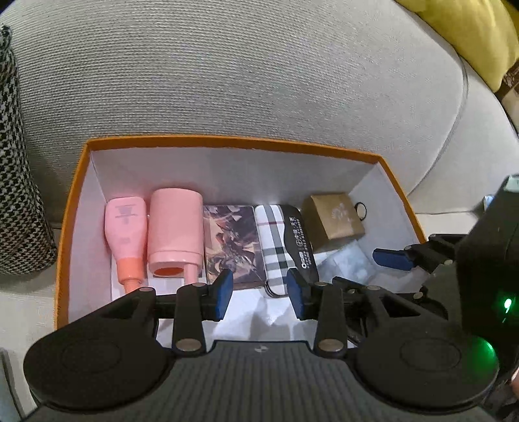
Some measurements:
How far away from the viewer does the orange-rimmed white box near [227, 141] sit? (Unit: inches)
approximately 7.5 in

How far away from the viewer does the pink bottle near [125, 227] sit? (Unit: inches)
approximately 7.9 in

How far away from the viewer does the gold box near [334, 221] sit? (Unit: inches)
approximately 10.5 in

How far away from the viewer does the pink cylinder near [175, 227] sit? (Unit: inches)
approximately 8.0 in

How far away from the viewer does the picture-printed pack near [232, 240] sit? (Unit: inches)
approximately 9.5 in

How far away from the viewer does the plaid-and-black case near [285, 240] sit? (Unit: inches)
approximately 10.2 in

